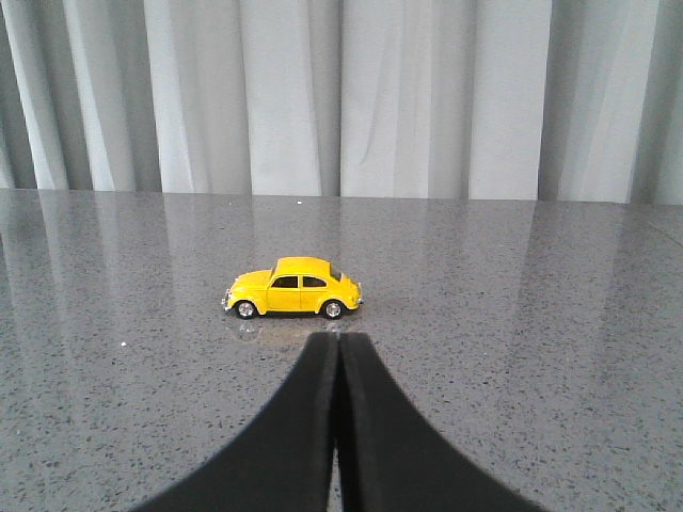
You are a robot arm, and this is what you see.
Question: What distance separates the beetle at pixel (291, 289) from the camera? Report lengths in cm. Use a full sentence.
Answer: The beetle at pixel (291, 289) lies at roughly 40.7 centimeters from the camera.

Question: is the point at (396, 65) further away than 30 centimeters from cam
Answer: Yes

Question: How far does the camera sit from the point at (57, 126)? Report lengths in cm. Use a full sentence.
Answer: Looking through the camera, the point at (57, 126) is about 75.8 centimeters away.

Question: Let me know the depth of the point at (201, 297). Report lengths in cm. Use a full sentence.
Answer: In this image, the depth of the point at (201, 297) is roughly 44.9 centimeters.

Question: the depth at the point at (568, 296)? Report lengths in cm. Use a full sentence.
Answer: The camera is separated from the point at (568, 296) by 45.7 centimeters.

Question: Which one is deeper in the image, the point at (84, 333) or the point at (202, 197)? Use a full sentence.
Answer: Between the point at (202, 197) and the point at (84, 333), the greater distance from the camera belongs to the point at (202, 197).

